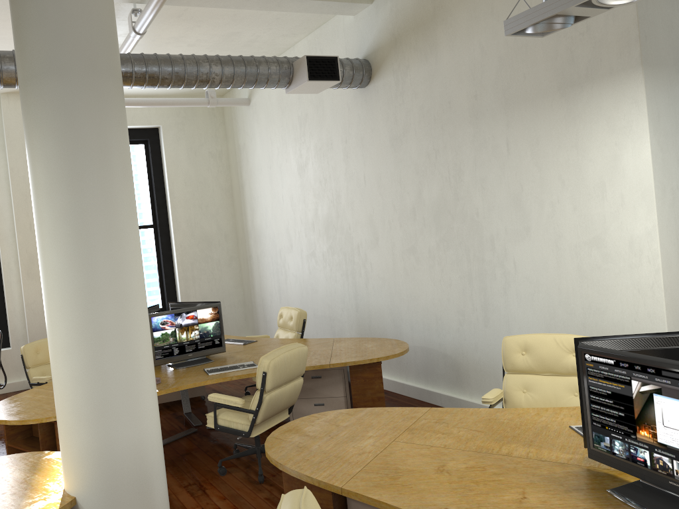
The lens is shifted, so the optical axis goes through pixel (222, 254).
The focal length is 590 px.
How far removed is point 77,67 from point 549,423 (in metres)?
3.06

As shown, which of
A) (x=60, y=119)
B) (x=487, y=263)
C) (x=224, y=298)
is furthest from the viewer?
(x=224, y=298)

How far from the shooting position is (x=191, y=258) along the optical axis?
10.0 metres

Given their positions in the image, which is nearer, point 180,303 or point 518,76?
point 518,76

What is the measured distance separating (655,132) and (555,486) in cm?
279

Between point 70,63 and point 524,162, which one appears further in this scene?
point 524,162

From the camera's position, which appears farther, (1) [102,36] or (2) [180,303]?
(2) [180,303]

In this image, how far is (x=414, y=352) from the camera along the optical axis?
250 inches

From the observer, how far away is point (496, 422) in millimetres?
3266

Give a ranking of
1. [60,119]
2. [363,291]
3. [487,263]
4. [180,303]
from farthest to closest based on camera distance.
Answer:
1. [363,291]
2. [180,303]
3. [487,263]
4. [60,119]

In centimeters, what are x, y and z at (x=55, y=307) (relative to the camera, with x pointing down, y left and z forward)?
(26, 80, 284)

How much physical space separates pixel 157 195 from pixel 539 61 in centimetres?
649

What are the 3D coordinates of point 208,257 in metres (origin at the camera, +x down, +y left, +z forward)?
(0.05, 0.23, 10.12)

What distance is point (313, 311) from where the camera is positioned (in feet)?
26.9

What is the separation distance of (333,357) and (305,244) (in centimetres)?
303

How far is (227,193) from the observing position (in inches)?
405

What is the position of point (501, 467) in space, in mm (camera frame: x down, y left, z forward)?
(972, -1275, 2682)

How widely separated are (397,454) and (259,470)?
182 cm

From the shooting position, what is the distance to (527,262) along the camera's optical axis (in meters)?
4.90

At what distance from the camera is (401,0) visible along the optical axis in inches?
234

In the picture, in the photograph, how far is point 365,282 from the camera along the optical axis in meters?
7.01

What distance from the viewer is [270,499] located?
428 centimetres

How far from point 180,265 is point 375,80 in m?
4.71
